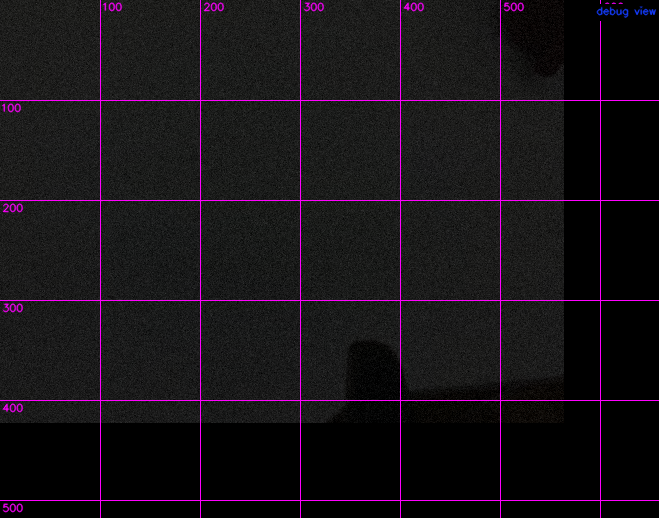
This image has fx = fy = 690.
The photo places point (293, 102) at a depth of 0.561 metres.
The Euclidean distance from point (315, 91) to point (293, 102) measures 0.022 metres.
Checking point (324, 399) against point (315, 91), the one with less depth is point (324, 399).
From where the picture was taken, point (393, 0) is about 0.614 metres away.
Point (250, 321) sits 0.478 metres from the camera.
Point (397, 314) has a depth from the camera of 0.486 metres.
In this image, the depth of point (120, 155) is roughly 0.531 metres.
